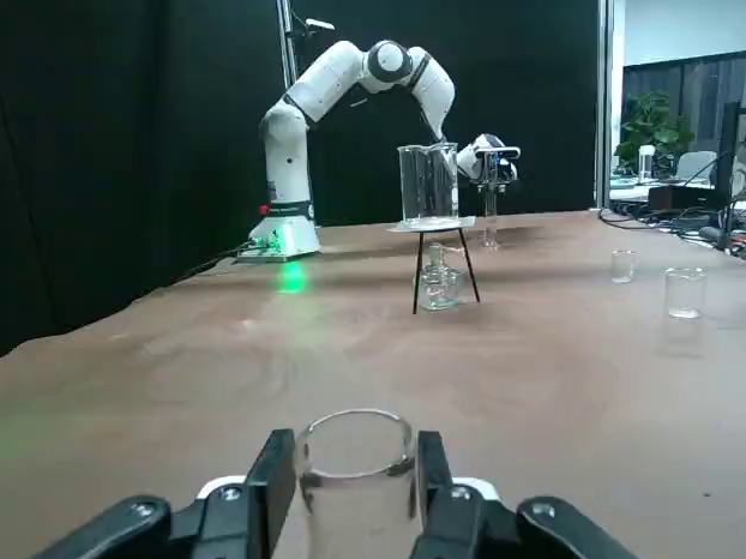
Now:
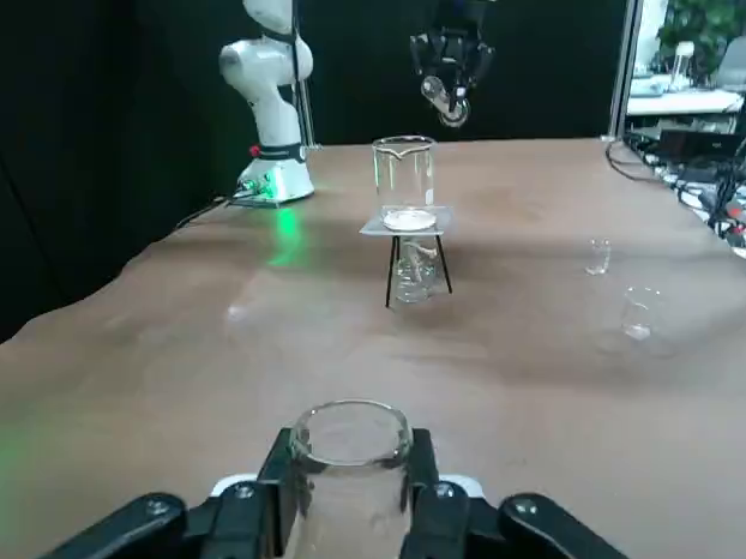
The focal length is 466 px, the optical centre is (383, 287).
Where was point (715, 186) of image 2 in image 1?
[712, 227]
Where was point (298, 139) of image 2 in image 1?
[307, 198]
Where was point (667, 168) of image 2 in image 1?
[659, 223]
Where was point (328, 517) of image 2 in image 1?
moved
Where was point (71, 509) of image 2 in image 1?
[65, 478]
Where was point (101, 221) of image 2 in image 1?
[109, 259]
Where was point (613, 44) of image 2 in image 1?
[590, 128]
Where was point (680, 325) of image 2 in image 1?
[726, 308]
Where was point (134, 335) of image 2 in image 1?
[141, 345]
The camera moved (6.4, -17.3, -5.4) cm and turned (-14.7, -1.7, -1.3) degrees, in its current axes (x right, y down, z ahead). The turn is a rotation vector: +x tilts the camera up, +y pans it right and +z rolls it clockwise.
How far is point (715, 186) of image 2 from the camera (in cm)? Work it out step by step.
Match in image 1: (712, 227)
Lens distortion: small
Without the rotation = (712, 227) rotated by (14.7, 1.7, 1.3) degrees = (760, 104)
Shift in y = 104 - 186 = -82 px
Pixels from centre = 104 - 287 = -183 px
Depth = (focal length × move down - pixels from centre × move ahead) / shift = (466 × (-17.3) - (-183) × (-5.4)) / (-82) = (-8061.8 - 988.2) / (-82) = -9050 / (-82) = 110.4 cm
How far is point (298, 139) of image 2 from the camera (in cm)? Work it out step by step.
Match in image 1: (307, 198)
Lens distortion: small
Without the rotation = (307, 198) rotated by (14.7, 1.7, 1.3) degrees = (319, 64)
Shift in y = 64 - 139 = -75 px
Pixels from centre = 64 - 287 = -223 px
Depth = (focal length × move down - pixels from centre × move ahead) / shift = (466 × (-17.3) - (-223) × (-5.4)) / (-75) = (-8061.8 - 1204.2) / (-75) = -9266 / (-75) = 123.5 cm
